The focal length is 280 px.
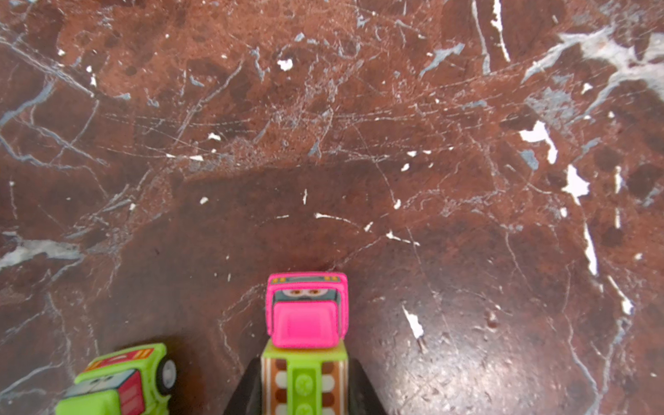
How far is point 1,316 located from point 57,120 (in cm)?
8.1

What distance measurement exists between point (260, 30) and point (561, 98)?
130 mm

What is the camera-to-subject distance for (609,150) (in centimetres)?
12.4

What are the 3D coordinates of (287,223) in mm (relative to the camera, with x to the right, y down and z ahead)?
(-19, 6, 116)

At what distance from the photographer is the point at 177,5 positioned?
124 millimetres

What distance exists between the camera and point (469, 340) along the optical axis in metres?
0.11

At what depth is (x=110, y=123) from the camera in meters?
0.12

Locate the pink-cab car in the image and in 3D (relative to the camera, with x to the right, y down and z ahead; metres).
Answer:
[305,314], at (-0.008, 0.030, 0.085)

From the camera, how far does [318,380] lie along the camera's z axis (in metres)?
0.08

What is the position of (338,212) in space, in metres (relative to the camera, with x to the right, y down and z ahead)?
(0.002, 0.002, 0.117)

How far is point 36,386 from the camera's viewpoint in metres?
0.10

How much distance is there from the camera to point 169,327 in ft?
0.36

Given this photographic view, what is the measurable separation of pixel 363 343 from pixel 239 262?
0.06 meters

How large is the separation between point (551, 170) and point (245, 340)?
13.9 cm

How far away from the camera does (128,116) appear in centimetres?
11.8
